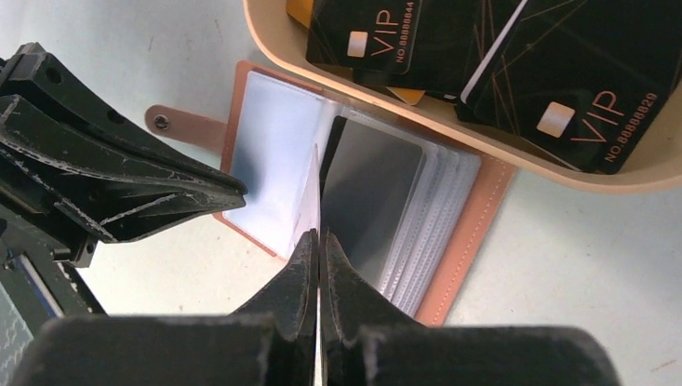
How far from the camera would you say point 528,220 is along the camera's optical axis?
0.576 ft

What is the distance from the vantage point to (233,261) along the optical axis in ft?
0.874

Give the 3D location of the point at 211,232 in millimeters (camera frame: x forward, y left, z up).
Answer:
(273, 89, -28)

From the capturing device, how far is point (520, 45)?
15.1 centimetres

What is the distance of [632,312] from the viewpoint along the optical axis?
0.162 m

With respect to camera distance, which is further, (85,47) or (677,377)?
(85,47)

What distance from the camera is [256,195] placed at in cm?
23.6

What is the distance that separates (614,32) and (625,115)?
28mm

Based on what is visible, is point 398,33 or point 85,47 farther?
point 85,47

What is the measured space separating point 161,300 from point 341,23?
0.251 meters

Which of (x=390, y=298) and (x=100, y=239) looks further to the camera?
(x=100, y=239)

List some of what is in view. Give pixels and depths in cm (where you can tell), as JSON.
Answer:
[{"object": "dark card", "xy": [367, 194], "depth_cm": 18.5}, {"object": "beige oval tray", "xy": [577, 171]}]

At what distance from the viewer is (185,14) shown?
0.844ft

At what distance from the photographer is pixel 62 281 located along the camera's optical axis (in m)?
0.384

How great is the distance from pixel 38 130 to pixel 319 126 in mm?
128

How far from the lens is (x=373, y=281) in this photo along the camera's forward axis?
0.609ft

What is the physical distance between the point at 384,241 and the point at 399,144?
0.142ft

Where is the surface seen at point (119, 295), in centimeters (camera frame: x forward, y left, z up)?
(34.1, 19.4, -9.0)
